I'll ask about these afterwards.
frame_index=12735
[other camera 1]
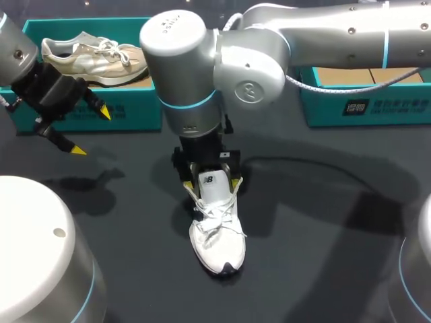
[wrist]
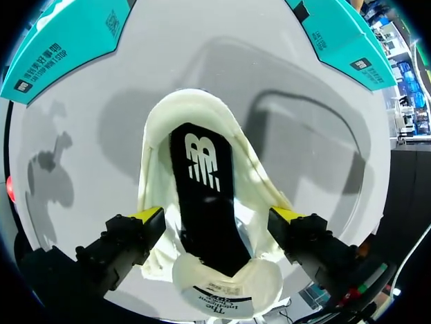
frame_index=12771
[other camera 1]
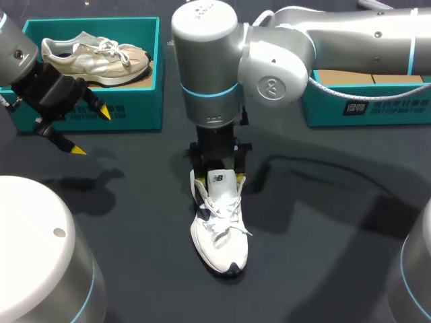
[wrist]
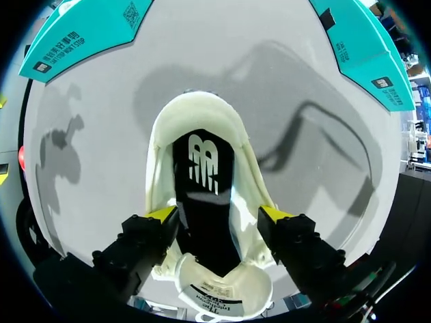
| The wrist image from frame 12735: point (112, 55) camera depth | 14.7 centimetres |
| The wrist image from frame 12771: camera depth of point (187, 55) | 16.2 centimetres |
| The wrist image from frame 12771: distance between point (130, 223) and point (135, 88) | 18.3 centimetres |
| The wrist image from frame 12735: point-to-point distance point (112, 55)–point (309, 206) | 42.8 centimetres |
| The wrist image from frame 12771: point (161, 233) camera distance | 7.3 centimetres |
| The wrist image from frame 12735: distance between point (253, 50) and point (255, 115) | 11.7 centimetres |
